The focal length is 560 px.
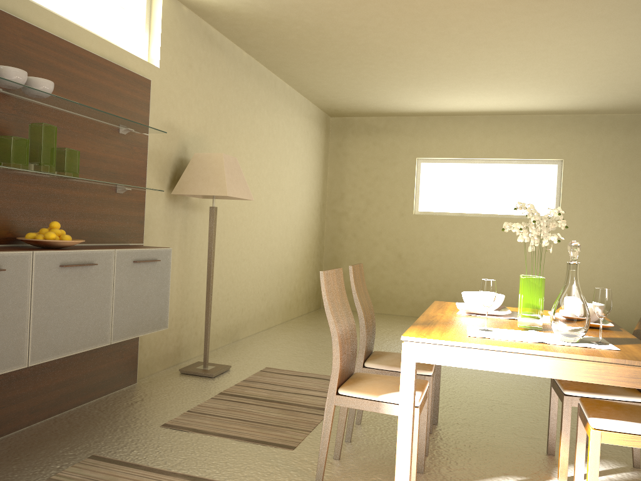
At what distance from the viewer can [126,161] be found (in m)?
3.89

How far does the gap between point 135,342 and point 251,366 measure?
3.63 feet

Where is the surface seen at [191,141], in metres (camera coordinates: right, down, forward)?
(-1.11, -0.85, 4.77)

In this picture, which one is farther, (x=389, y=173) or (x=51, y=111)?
(x=389, y=173)

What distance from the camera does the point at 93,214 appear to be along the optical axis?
360cm

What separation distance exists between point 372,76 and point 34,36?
13.1ft

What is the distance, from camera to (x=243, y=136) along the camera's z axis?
5748mm

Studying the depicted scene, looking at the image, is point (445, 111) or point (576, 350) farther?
point (445, 111)

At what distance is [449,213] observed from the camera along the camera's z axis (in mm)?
8233

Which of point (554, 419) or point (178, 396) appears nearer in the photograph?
point (554, 419)

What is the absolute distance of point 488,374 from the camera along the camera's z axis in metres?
4.98

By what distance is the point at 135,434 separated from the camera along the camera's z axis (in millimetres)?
3142

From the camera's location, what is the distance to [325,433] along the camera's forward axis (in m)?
2.63

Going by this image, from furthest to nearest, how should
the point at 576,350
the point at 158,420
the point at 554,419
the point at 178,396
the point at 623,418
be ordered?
the point at 178,396, the point at 158,420, the point at 554,419, the point at 623,418, the point at 576,350

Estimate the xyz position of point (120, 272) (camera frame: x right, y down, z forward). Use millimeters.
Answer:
(-1206, 194, 3348)

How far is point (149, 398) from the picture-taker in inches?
150

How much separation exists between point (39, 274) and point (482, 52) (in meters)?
4.36

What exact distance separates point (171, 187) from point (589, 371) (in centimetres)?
342

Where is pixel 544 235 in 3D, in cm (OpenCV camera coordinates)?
(107, -3, 265)

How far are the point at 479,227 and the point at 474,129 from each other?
4.65 ft

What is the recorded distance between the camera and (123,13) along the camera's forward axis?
400 cm

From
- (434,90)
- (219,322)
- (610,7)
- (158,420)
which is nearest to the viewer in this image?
(158,420)

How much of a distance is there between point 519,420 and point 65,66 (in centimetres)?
366
